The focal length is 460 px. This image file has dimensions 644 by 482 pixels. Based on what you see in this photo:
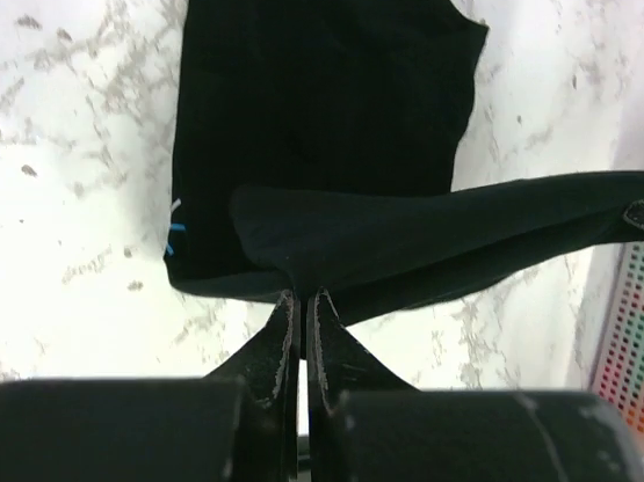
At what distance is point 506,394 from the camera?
3.4 centimetres

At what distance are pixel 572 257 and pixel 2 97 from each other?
547mm

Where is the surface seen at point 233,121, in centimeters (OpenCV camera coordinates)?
(-6.5, -8.8, 33.2)

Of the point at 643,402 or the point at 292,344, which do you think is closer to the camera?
the point at 292,344

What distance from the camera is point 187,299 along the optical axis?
348 millimetres

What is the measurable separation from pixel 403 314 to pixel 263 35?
0.888ft

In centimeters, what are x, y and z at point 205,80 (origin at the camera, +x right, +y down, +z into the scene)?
(-8.3, -11.4, 32.0)

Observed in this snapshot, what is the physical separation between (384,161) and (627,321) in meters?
0.362

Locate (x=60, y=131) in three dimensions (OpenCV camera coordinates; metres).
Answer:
(-0.173, -0.073, 0.294)

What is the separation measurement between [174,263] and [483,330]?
324 mm

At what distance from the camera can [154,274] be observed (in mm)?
335

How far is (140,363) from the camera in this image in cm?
34.2

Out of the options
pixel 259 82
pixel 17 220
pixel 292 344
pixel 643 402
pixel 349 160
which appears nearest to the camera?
pixel 292 344

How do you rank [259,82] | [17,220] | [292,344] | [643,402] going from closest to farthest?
[292,344]
[17,220]
[259,82]
[643,402]

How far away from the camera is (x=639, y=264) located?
51.5 cm

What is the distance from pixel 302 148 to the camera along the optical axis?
0.358 m

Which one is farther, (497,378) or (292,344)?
(497,378)

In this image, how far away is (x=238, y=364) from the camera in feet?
0.283

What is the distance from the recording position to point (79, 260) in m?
0.312

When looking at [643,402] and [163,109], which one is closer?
[163,109]

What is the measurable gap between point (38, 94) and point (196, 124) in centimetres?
10.0

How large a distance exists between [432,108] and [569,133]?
18.1 cm

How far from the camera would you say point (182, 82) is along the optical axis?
1.039 feet
